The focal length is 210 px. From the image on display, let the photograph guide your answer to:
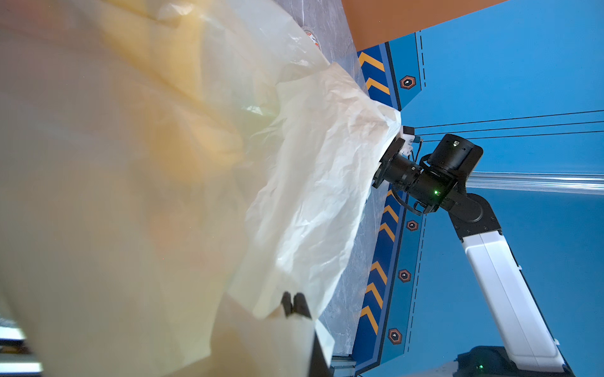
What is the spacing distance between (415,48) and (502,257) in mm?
511

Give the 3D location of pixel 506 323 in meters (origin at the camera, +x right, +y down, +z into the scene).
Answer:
(0.296, 0.182, 0.324)

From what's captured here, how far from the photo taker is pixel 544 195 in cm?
76.4

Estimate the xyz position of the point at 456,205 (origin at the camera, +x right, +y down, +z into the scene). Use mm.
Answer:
(258, 26, 368)

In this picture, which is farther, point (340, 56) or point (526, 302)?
point (340, 56)

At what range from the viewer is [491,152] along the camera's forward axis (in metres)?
0.77

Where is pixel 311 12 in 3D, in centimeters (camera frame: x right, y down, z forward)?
(2.0, -33.6, 42.9)

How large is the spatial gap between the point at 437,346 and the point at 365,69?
0.86m

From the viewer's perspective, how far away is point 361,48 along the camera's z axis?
0.63 meters

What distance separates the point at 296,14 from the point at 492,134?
716 millimetres

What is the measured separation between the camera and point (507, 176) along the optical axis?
811 mm

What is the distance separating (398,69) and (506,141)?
425 millimetres

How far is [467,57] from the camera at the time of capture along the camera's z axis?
55.6 cm

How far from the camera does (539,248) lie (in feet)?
2.32

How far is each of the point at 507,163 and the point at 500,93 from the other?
11.82 inches

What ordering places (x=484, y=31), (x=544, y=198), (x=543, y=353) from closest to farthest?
(x=543, y=353) → (x=484, y=31) → (x=544, y=198)

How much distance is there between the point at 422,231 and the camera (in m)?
0.88

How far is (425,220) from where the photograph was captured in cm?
89.8

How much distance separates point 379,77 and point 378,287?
2.349 feet

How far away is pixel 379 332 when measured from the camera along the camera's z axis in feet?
2.57

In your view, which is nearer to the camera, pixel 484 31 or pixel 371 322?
pixel 484 31

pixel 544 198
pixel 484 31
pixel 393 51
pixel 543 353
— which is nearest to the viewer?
pixel 543 353

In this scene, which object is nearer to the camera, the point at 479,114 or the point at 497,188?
the point at 479,114
